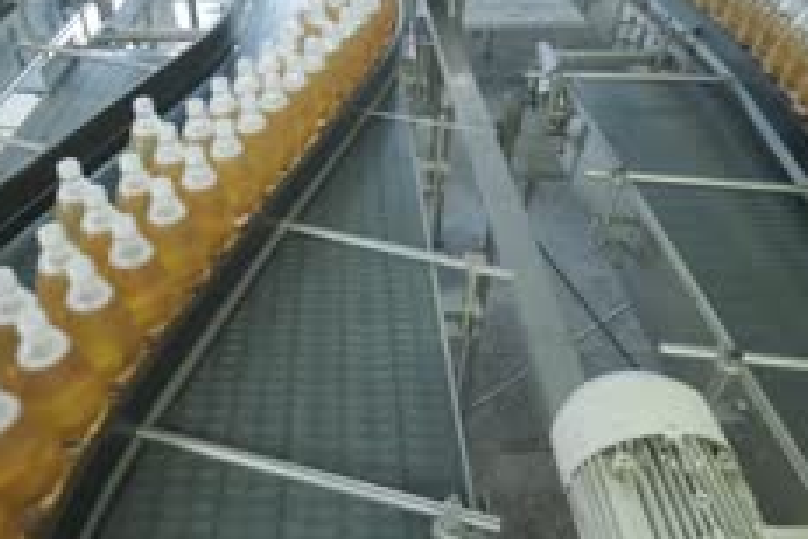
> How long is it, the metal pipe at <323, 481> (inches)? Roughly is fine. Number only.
13
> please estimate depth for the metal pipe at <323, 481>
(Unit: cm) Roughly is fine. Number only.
64
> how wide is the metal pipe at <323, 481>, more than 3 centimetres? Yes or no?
no
